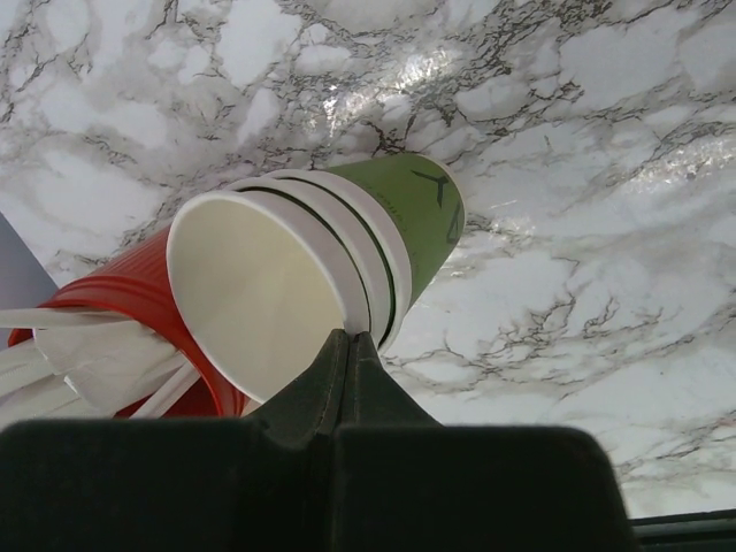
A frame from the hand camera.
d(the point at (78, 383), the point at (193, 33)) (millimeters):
236
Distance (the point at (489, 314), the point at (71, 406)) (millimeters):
254
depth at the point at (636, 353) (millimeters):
313
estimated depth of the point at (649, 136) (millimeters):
252
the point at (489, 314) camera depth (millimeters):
322
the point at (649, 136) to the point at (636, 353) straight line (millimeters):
149
